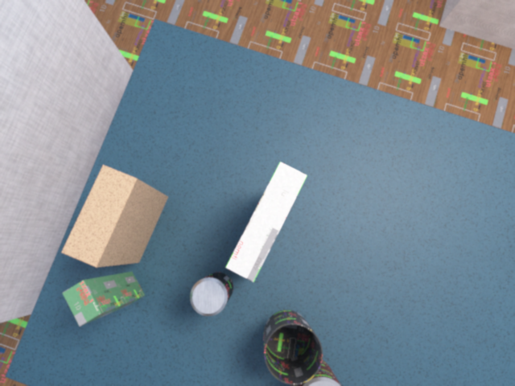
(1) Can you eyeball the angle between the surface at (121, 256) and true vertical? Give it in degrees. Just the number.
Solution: 0
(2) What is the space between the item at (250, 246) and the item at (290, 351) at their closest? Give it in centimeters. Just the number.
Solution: 7.8
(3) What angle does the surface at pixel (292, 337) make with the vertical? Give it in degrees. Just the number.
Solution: 90
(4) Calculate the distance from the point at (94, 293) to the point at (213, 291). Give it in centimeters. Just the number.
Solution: 15.5
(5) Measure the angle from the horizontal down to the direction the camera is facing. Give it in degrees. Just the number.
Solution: 81
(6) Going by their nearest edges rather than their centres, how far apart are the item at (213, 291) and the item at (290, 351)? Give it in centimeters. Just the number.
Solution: 7.5
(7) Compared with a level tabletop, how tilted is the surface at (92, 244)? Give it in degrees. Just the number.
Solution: 0
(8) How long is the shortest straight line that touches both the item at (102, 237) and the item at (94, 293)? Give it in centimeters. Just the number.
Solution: 1.9
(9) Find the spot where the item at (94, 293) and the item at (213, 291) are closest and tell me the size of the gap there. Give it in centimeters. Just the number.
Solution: 10.2
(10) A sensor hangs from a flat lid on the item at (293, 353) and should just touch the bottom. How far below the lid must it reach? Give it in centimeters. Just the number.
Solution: 11.8
